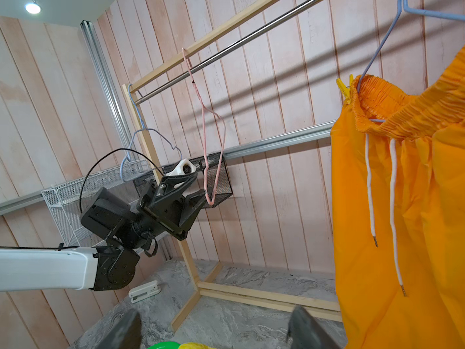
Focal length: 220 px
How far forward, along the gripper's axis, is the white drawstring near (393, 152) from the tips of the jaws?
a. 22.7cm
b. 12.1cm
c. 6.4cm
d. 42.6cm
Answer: a
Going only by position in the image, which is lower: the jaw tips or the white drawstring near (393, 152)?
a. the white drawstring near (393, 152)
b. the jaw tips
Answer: b
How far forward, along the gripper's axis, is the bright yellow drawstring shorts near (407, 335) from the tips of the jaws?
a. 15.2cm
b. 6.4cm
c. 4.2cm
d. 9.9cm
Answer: a
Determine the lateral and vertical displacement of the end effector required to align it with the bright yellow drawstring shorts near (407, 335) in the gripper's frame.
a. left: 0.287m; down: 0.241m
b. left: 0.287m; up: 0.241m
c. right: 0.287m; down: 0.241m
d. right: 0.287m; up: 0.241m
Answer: c
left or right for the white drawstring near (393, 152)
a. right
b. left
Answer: a
